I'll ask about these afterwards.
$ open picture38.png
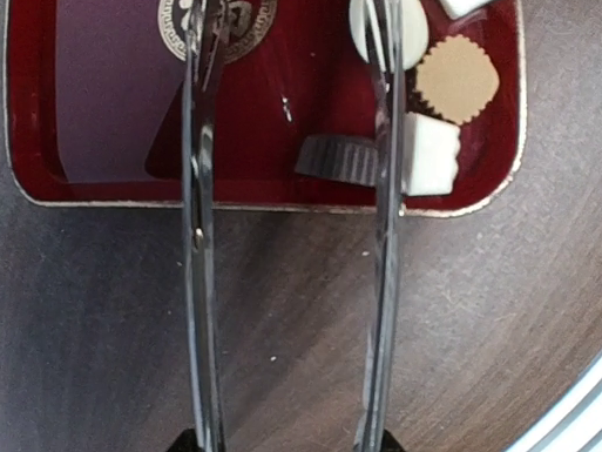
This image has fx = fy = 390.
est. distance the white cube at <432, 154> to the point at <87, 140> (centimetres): 16.2
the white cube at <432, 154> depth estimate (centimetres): 12.2
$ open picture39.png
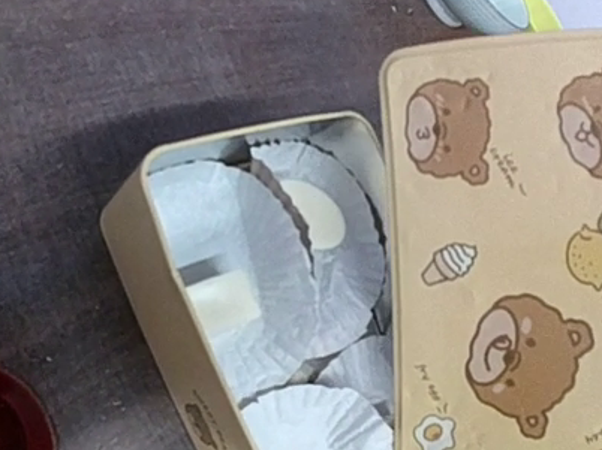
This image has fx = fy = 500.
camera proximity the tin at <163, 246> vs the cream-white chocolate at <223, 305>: tin
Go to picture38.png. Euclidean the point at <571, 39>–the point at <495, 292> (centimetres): 11.2
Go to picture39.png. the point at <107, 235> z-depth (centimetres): 18.4
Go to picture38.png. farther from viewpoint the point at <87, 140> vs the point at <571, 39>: point at <87, 140>
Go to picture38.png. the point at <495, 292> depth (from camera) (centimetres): 15.3
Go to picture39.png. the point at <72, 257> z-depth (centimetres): 17.7
